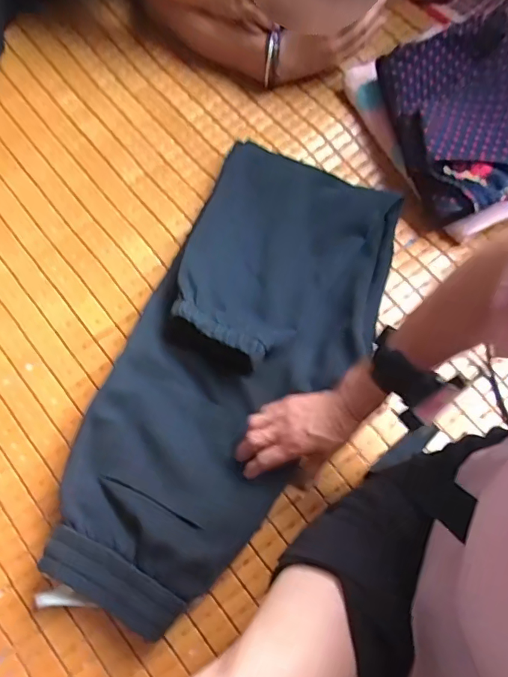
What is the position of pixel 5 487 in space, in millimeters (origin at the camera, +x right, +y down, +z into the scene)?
(-301, 181, 514)

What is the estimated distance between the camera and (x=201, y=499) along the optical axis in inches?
19.53

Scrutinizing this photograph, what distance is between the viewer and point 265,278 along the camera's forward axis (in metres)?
0.66

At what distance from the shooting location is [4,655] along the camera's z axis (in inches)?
16.65

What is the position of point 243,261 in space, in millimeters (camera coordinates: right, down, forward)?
(-18, -89, 668)

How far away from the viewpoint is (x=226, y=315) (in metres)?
0.60

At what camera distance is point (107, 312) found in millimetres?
644

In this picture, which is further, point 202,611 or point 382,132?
point 382,132

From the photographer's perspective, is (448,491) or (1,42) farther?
(1,42)

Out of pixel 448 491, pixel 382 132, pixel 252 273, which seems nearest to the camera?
pixel 448 491

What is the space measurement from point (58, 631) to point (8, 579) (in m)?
0.08

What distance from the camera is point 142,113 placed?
82.9 cm

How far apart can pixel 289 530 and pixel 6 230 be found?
571 mm

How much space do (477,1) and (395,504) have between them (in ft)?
2.98

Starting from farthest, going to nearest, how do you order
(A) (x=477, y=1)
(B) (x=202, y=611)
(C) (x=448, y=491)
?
(A) (x=477, y=1) > (B) (x=202, y=611) > (C) (x=448, y=491)

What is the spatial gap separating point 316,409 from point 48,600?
35.5cm

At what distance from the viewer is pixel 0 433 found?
55.0 cm

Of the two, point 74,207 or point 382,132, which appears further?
point 382,132

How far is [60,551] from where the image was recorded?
42.9cm

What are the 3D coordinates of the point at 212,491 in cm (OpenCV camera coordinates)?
(-4.9, 17.9, 50.6)

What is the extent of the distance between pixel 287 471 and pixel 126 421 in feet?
0.66

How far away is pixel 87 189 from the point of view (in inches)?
29.22

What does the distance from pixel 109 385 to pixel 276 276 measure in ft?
0.88
